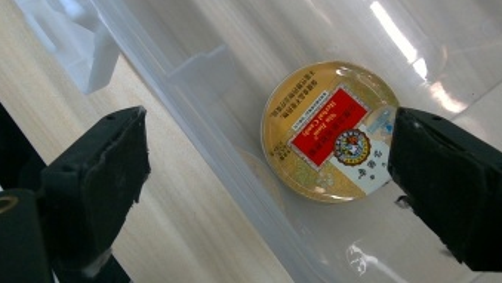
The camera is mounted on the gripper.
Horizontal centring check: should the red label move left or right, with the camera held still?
Left
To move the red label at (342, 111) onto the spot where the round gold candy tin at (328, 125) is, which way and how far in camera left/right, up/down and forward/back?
Left: 0.3 in, down: 0.3 in, back: 0.0 in
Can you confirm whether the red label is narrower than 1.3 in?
Yep
